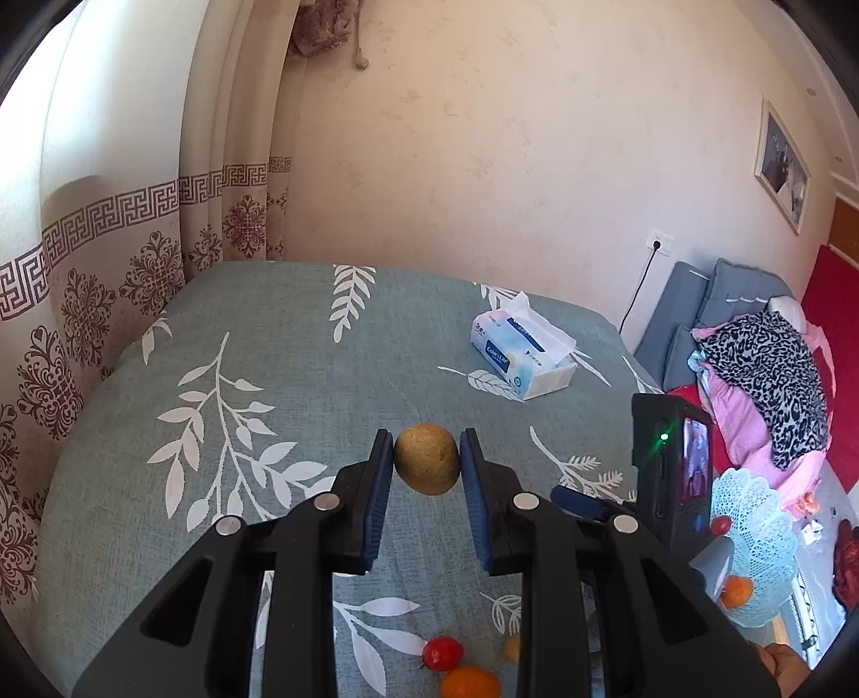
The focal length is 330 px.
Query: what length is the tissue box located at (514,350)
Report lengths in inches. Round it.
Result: 5 in.
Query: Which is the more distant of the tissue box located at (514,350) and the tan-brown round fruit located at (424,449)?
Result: The tissue box is the farther one.
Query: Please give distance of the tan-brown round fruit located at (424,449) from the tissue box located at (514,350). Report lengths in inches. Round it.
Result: Roughly 12 in.
